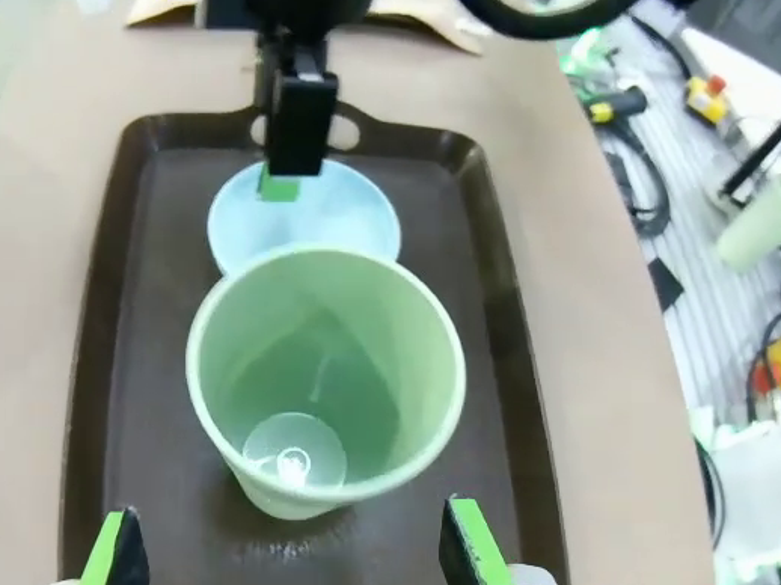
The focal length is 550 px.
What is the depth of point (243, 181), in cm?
32.5
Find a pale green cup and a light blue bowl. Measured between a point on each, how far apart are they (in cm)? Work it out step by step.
Pale green cup: pixel (327, 368), depth ≈ 26.2 cm
Light blue bowl: pixel (339, 210), depth ≈ 32.9 cm
Difference across the image ≈ 9.8 cm
Depth difference = 32.9 − 26.2 = 6.7 cm
Distance = √(difference across the image² + depth difference²) = √(9.8² + 6.7²) = 11.9 cm
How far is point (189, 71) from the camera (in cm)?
44.0
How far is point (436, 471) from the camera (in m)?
0.328
